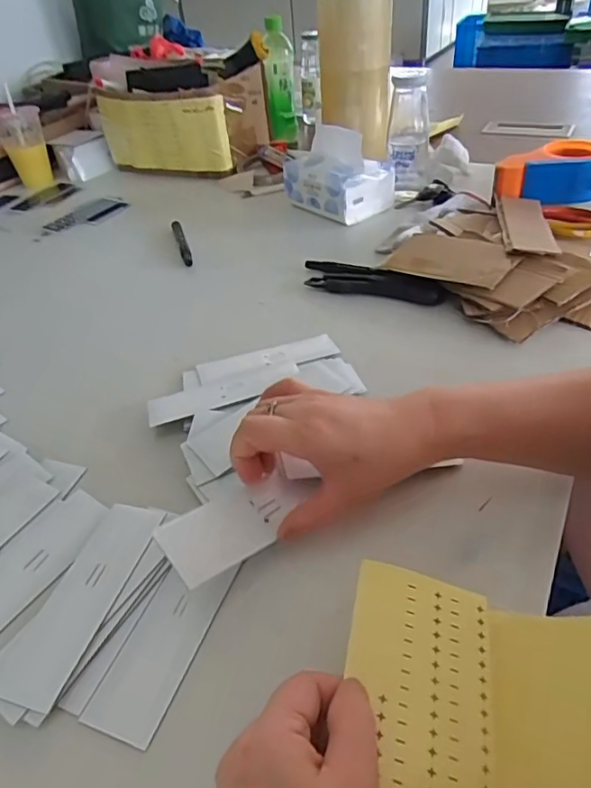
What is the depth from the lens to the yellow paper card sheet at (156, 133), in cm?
95.2
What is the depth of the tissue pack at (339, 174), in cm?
78.9
